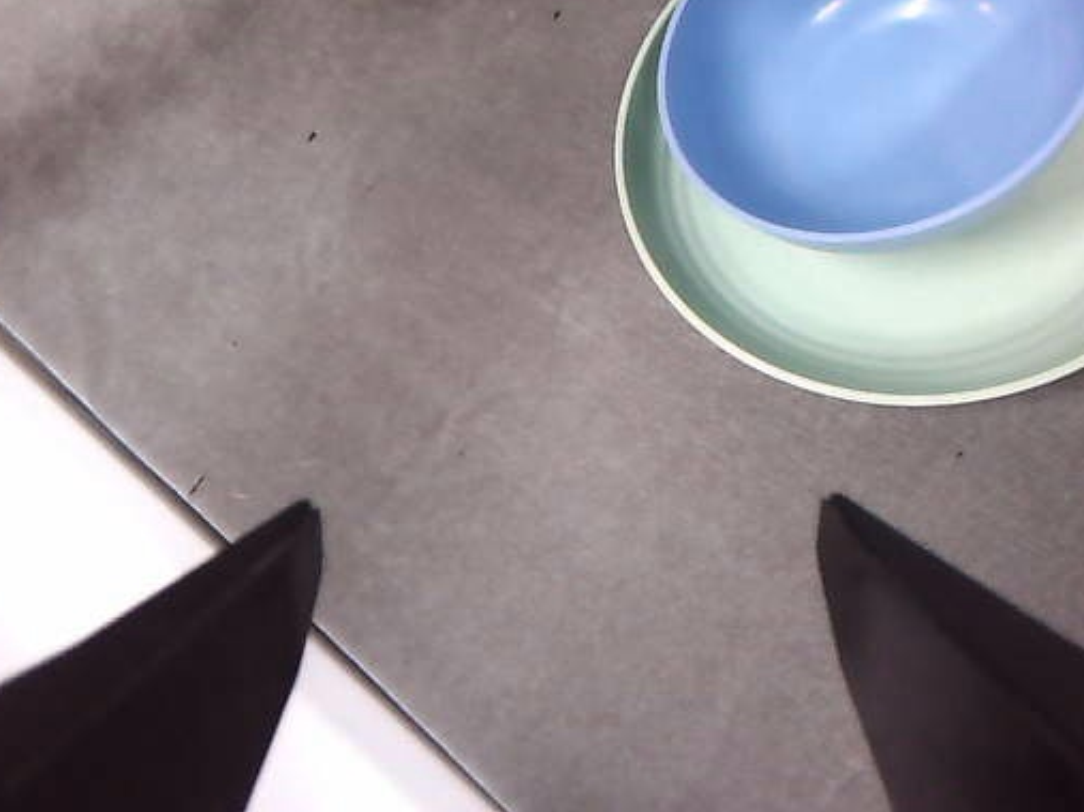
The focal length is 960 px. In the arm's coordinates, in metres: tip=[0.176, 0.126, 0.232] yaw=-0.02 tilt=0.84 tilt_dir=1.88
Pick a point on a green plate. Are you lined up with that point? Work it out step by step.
Green plate: pixel (980, 304)
Where the gripper would land, going straight down: (789, 650)
Offset right in the picture ≈ 0.072 m
Offset up in the picture ≈ 0.107 m
Picture right, in the arm's axes = (cos(yaw), sin(yaw)) = (cos(-0.02), sin(-0.02)) = (1.000, -0.020)
Picture up, in the arm's axes = (-sin(yaw), cos(yaw)) = (0.020, 1.000)
Move = offset right × picture right + offset up × picture up = 0.072 × (1.000, -0.020) + 0.107 × (0.020, 1.000) = (0.074, 0.106) m
Target = tip + move = (0.176, 0.126) + (0.074, 0.106) = (0.250, 0.232) m
Distance to move = √(0.074² + 0.106²) = 0.129 m
Lined up (within 0.02 m)? 0.129 ≥ 0.02, so no
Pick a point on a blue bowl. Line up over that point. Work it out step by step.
Blue bowl: pixel (892, 43)
Where the gripper would land, going straight down: (789, 650)
Offset right in the picture ≈ 0.056 m
Offset up in the picture ≈ 0.214 m
Picture right, in the arm's axes = (cos(yaw), sin(yaw)) = (cos(-0.02), sin(-0.02)) = (1.000, -0.020)
Picture up, in the arm's axes = (-sin(yaw), cos(yaw)) = (0.020, 1.000)
Move = offset right × picture right + offset up × picture up = 0.056 × (1.000, -0.020) + 0.214 × (0.020, 1.000) = (0.060, 0.213) m
Target = tip + move = (0.176, 0.126) + (0.060, 0.213) = (0.236, 0.339) m
Distance to move = √(0.060² + 0.213²) = 0.221 m
Lined up to begin with (within 0.02 m)? 0.221 ≥ 0.02, so no
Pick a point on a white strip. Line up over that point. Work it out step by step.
White strip: pixel (18, 518)
Where the gripper would land, going straight down: (789, 650)
Offset right in the picture ≈ -0.318 m
Offset up in the picture ≈ 0.055 m
Picture right, in the arm's axes = (cos(yaw), sin(yaw)) = (cos(-0.02), sin(-0.02)) = (1.000, -0.020)
Picture up, in the arm's axes = (-sin(yaw), cos(yaw)) = (0.020, 1.000)
Move = offset right × picture right + offset up × picture up = -0.318 × (1.000, -0.020) + 0.055 × (0.020, 1.000) = (-0.317, 0.061) m
Target = tip + move = (0.176, 0.126) + (-0.317, 0.061) = (-0.141, 0.187) m
Distance to move = √((-0.317)² + 0.061²) = 0.323 m
Lined up to begin with (within 0.02 m)? 0.323 ≥ 0.02, so no
